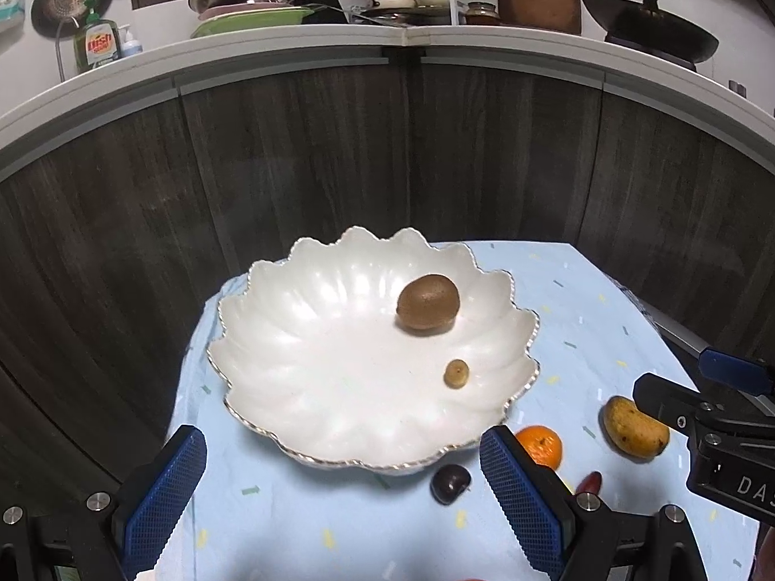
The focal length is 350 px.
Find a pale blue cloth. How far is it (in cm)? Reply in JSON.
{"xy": [319, 575], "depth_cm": 19.8}
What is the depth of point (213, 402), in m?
0.310
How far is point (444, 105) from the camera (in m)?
0.539
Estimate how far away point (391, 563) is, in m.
0.202
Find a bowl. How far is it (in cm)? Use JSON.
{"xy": [313, 355], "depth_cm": 34.6}
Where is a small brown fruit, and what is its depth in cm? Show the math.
Location: (427, 304)
Edge pixels: (396, 308), (459, 296)
Size in pixels = sqrt((459 - 396)**2 + (308 - 296)**2) = 64 px
True size ~ 6.2 cm
Distance = focal length * true size / size in pixels = 350 * 6.2 / 64 = 33.9 cm
